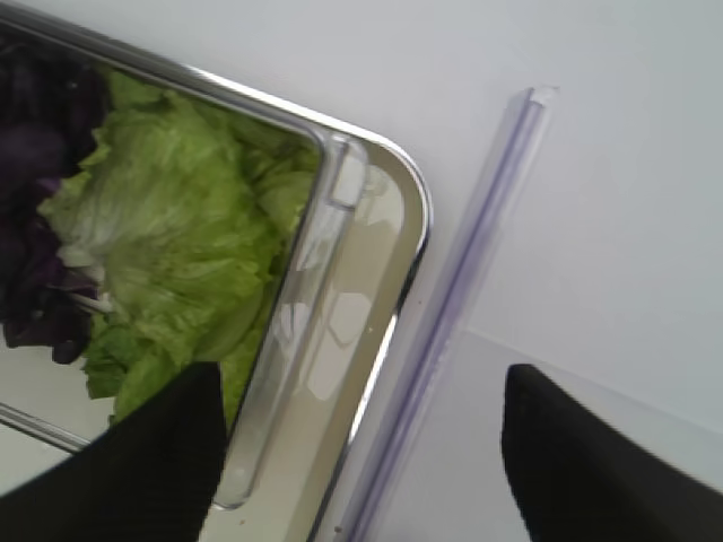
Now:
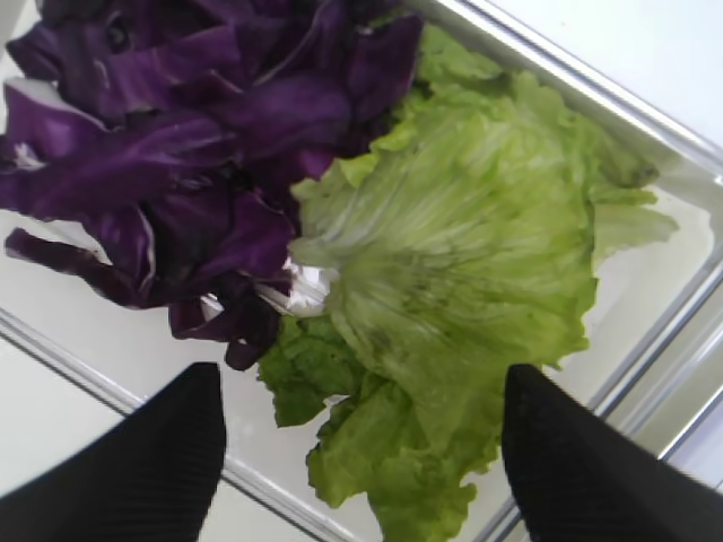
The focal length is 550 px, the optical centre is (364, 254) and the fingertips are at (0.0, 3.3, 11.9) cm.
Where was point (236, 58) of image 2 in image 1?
out of view
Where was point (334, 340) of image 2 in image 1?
[126, 324]
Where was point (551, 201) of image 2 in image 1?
[223, 178]
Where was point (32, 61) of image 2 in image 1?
out of view
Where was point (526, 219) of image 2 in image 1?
[214, 195]
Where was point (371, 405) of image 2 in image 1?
[142, 362]
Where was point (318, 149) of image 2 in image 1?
[46, 176]
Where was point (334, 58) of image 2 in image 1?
[45, 108]
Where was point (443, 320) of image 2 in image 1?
[175, 284]
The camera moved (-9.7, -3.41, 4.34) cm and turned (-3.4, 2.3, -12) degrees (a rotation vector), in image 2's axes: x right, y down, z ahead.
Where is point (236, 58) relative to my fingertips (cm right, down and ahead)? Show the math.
Match in image 1: out of view, so can't triangulate
Depth ≈ 14.3 cm
Right of the camera = (x − centre x) × depth / focal length = (236 − 364) × 14.3 / 550 = -3.3 cm
Down from the camera = (y − centre y) × depth / focal length = (58 − 254) × 14.3 / 550 = -5.1 cm
From the fingertips = (right, down, depth) − fingertips = (-3.3, -5.1, 14.3) − (0.0, 3.3, 11.9) = (-3.3, -8.4, 2.4) cm
Between the fingers? no
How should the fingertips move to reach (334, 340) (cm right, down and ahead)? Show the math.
Match in image 1: (126, 324)
Lens distortion: small
Without the rotation = (126, 324) rotated by (3.4, -2.3, 12) degrees = (94, 238)
Disparity in x = 94 − 334 = -240 px
Pixels from centre = 94 − 364 = -270 px
Depth = (focal length × move right − pixels from centre × move ahead) / disparity = (550 × (-9.7) − (-270) × 4.34) / (-240) = (-5335 − (-1171.8)) / (-240) = -4163.2 / (-240) = 17.3 cm
Right of the camera = (x − centre x) × depth / focal length = (334 − 364) × 17.3 / 550 = -0.9 cm
Down from the camera = (y − centre y) × depth / focal length = (340 − 254) × 17.3 / 550 = 2.7 cm
From the fingertips = (right, down, depth) − fingertips = (-0.9, 2.7, 17.3) − (0.0, 3.3, 11.9) = (-0.9, -0.6, 5.4) cm
Between the fingers? no
